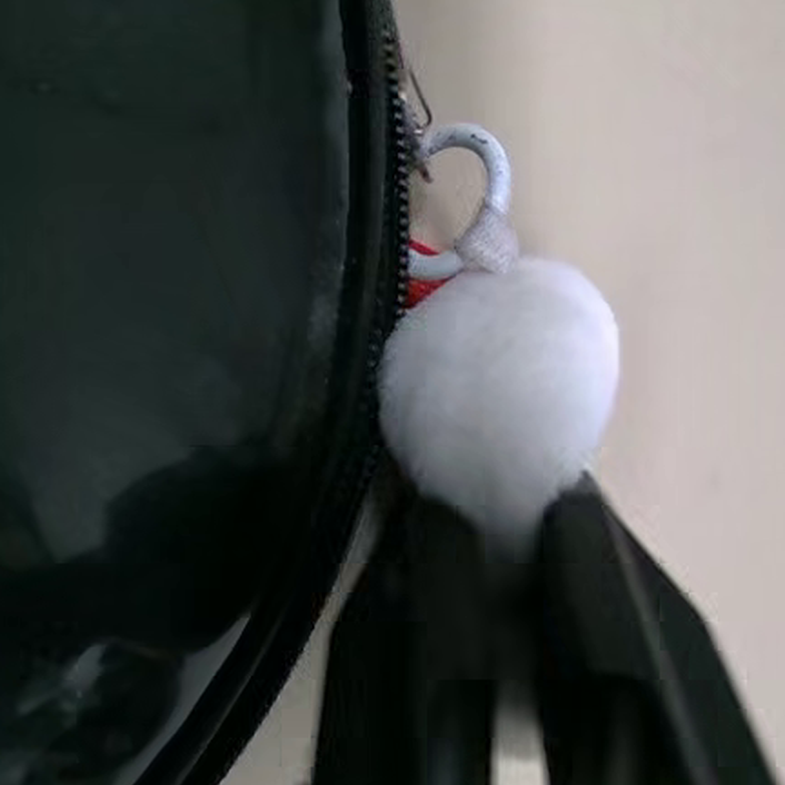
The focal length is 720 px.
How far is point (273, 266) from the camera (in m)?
0.08
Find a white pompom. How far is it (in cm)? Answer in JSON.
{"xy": [502, 367], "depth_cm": 7.3}
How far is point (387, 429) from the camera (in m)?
0.08
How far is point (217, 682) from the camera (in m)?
0.08
